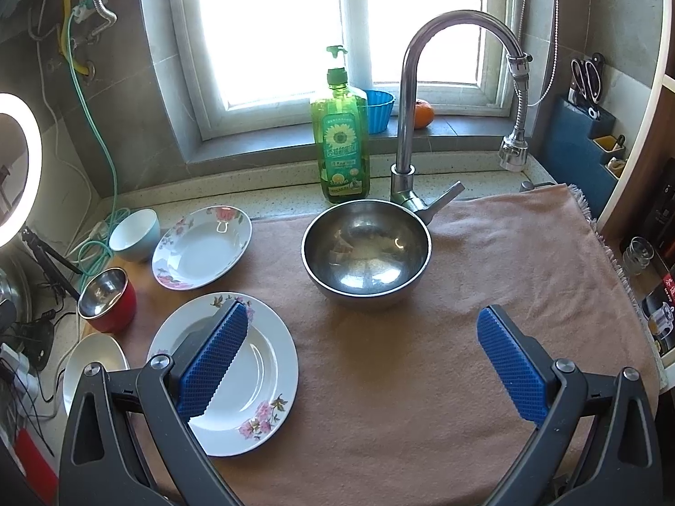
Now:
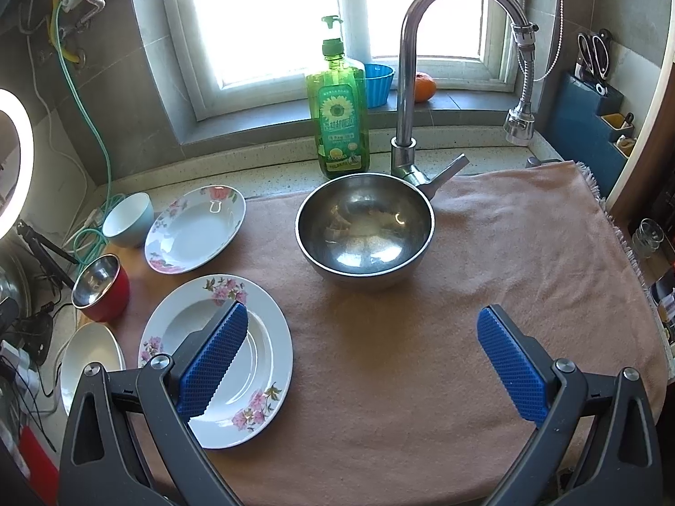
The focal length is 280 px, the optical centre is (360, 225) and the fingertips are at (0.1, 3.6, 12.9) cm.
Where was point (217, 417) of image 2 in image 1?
[223, 426]
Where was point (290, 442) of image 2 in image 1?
[293, 451]
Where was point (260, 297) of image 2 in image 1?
[267, 315]
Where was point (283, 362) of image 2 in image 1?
[288, 376]
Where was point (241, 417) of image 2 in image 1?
[248, 427]
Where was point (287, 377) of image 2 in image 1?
[293, 390]
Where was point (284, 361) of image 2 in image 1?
[290, 375]
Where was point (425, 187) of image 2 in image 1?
[423, 213]
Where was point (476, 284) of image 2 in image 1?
[470, 304]
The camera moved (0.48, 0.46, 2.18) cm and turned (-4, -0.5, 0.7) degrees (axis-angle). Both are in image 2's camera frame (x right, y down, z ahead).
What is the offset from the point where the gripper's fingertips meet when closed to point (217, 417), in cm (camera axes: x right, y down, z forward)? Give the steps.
Match in image 1: (223, 426)
Lens distortion: too large to triangulate
Depth by eye ≈ 20.0 cm
Right of the camera ≈ -14.1 cm
Down from the camera ≈ 18.9 cm
From the fingertips = (right, down, depth) - fingertips = (-14.1, 18.9, 20.0) - (0.1, 3.6, 12.9) = (-14.2, 15.3, 7.1) cm
Would closing now pinch that exact spot? no
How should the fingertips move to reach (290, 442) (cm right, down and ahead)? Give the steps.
Match in image 1: (293, 451)
Lens distortion: too large to triangulate
Depth by eye ≈ 19.9 cm
Right of the camera ≈ -6.7 cm
Down from the camera ≈ 20.6 cm
From the fingertips = (right, down, depth) - fingertips = (-6.7, 20.6, 19.9) - (0.1, 3.6, 12.9) = (-6.8, 17.0, 7.0) cm
Would closing now pinch that exact spot? no
